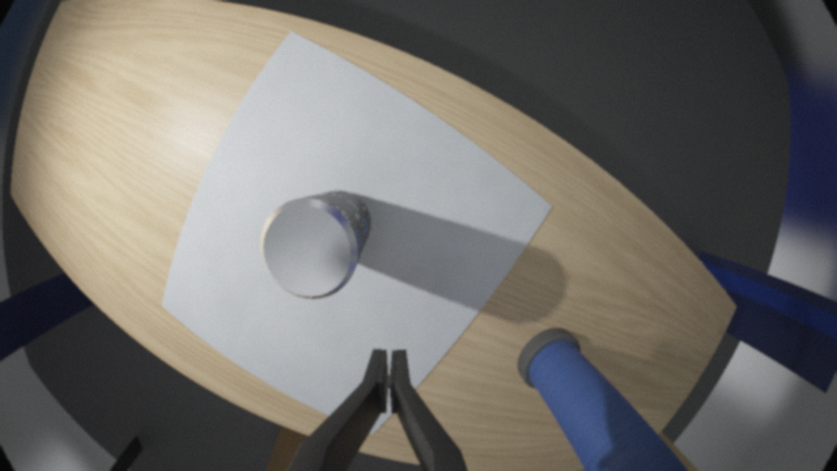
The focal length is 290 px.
What about the can, within 100 millimeters of the jaw tips? True or false?
true
Lateral offset direction of the surface at [629, 334] relative to the TCP: left or right? Use a full sentence.
From the hand's current position, the surface at [629, 334] is to the right.
If you want to line up with the surface at [535, 412], is it a left or a right move? Use a full sentence.
To grasp the surface at [535, 412], the jaws have to slide right.
how far forward must the claw go to be level with the surface at [629, 334]
In millimetres, please. Use a full sentence.
The forward offset of the surface at [629, 334] from the gripper's fingertips along the tool axis is 193 millimeters.
The surface at [535, 412]: how far in front of the fingers, along the direction the hand points? In millimetres, please. Use a full sentence.
Looking down the gripper's axis, the fingertips are behind the surface at [535, 412] by 171 millimeters.
